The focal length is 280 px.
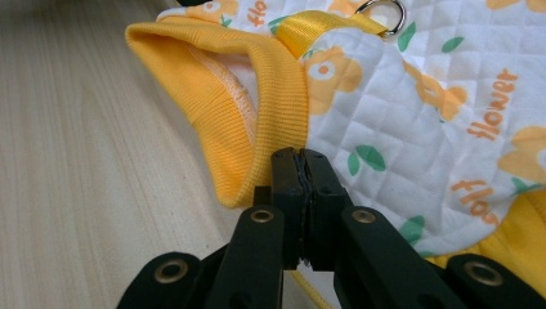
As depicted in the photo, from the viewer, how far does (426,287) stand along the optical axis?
48mm

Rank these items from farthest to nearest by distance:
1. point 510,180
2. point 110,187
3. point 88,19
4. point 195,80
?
point 88,19 > point 110,187 > point 195,80 > point 510,180

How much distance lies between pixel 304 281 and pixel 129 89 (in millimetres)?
145

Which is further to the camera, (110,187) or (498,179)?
(110,187)

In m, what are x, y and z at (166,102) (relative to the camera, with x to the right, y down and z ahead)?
(-0.060, -0.029, 0.158)

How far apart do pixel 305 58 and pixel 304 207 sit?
5.2 centimetres

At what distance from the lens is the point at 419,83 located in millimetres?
97

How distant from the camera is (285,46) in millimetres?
104

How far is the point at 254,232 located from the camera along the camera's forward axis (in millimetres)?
62

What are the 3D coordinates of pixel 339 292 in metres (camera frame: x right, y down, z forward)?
(0.017, 0.035, 0.071)

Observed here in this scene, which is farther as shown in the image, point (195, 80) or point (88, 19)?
point (88, 19)

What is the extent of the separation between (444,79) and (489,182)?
0.05 meters

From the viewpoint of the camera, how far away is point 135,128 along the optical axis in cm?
15.3

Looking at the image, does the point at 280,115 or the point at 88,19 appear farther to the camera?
the point at 88,19

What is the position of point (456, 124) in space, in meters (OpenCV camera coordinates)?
(0.065, -0.011, 0.098)

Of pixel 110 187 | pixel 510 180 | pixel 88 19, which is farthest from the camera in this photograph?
pixel 88 19

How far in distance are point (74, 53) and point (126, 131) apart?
0.08 metres

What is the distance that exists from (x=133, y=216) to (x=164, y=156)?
0.03m

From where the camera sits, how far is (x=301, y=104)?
0.09m

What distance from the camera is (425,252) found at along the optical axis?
9.1 centimetres

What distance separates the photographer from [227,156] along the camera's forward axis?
102mm

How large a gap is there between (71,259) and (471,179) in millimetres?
165

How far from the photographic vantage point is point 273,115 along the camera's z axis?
0.297 ft
